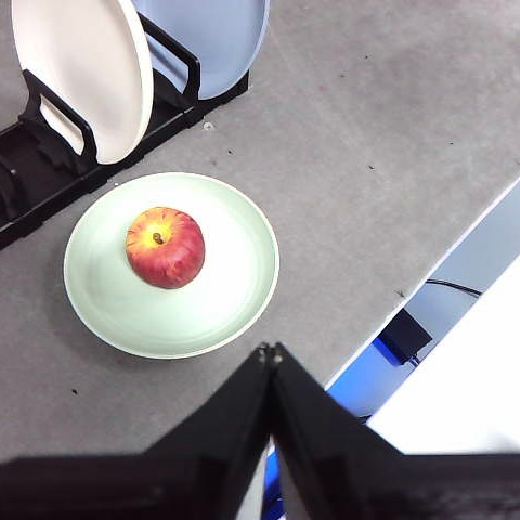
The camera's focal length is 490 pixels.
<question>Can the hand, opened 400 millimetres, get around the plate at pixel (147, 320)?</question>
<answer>yes</answer>
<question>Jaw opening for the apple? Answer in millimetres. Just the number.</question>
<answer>68</answer>
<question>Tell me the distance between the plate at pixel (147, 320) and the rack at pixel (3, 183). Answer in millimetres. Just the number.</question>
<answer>202</answer>
